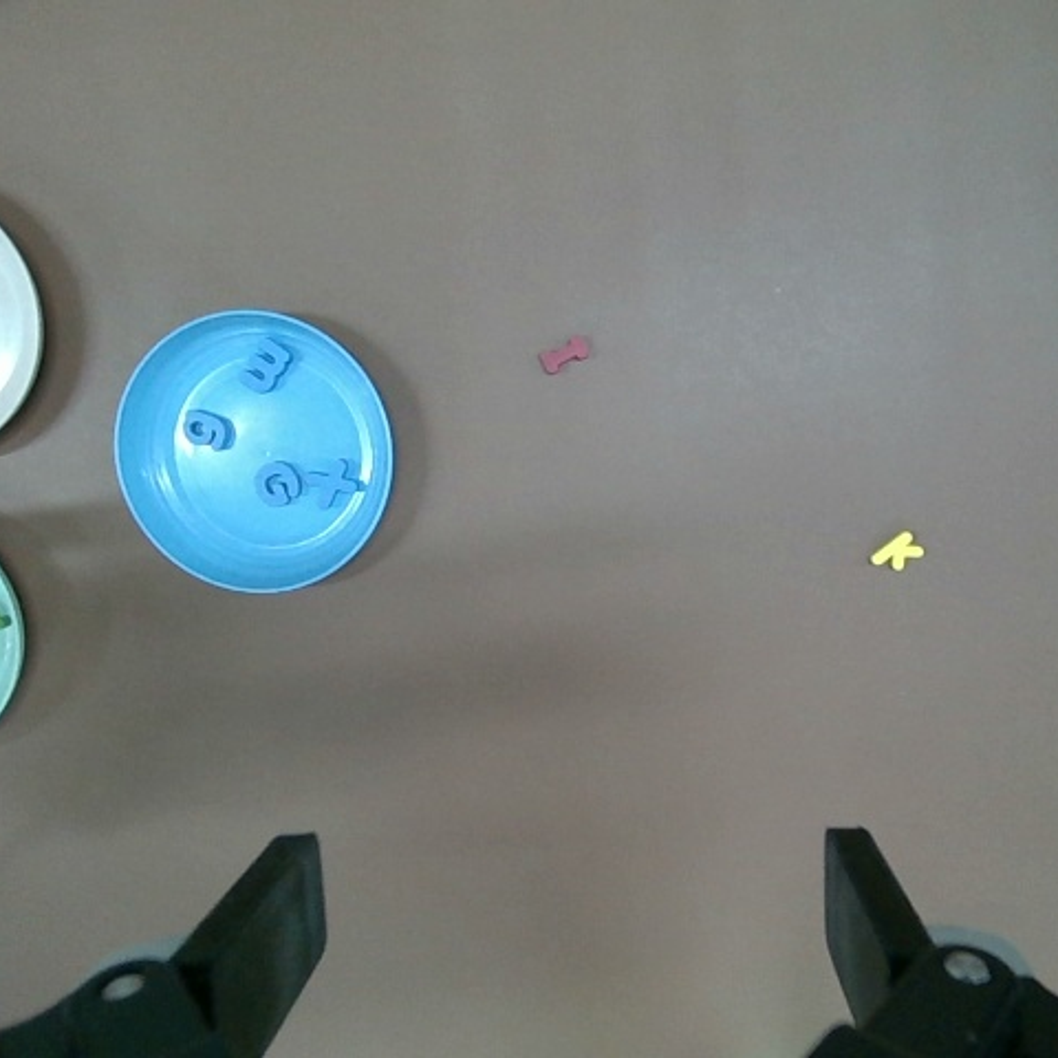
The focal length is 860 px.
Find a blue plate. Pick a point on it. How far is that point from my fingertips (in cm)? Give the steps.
Where the fingertips would meet: pixel (576, 843), depth: about 16.4 cm
Blue plate: pixel (254, 439), depth: about 61.2 cm
Ahead = object depth - fingertip depth = 61.2 - 16.4 = 44.8 cm
Right of the fingertips: about -26.1 cm
Down from the fingertips: about -12.7 cm
Distance = sqrt(ahead^2 + right^2 + down^2) = sqrt(44.8^2 + (-26.1)^2 + (-12.7)^2) = 53.4 cm
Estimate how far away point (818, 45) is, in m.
0.572
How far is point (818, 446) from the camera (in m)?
0.608
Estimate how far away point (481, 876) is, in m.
0.657
